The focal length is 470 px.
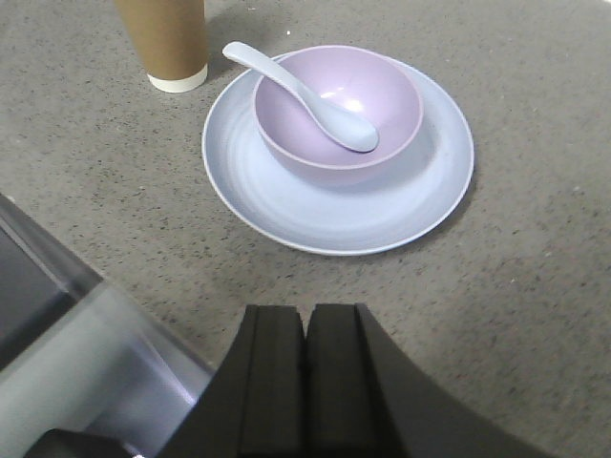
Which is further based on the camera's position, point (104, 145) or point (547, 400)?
point (104, 145)

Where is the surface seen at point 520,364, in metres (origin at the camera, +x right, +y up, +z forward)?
(0.143, -0.101, 0.321)

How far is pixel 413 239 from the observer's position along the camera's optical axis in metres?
0.35

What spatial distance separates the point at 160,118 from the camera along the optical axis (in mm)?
445

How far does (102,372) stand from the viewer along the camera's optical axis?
1.028ft

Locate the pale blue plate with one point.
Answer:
[287, 204]

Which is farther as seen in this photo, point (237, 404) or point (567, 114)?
point (567, 114)

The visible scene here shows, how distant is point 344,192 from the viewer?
1.283ft

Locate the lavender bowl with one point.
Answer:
(286, 130)

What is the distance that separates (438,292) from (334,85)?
200 mm

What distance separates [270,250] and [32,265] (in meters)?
0.18

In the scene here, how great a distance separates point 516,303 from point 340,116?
20.7cm

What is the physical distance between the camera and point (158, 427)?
0.29m

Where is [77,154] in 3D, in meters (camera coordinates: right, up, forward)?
(-0.200, 0.052, 0.419)

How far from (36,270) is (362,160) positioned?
0.878 ft

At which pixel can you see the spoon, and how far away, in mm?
(305, 93), 404 mm

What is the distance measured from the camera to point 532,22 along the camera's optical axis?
0.55 metres

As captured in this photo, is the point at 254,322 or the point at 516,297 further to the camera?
the point at 516,297

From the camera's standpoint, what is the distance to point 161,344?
12.73 inches

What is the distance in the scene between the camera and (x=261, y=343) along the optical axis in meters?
0.09
